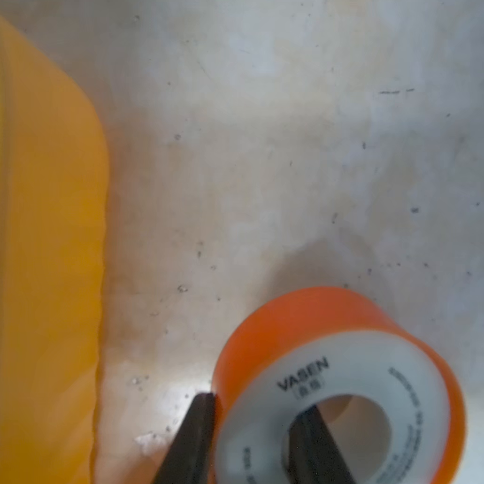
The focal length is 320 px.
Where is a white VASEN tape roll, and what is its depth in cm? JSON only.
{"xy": [396, 444], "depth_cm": 8.2}
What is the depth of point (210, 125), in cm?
12.3
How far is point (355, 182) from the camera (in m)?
0.118
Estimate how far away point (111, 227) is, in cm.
12.8
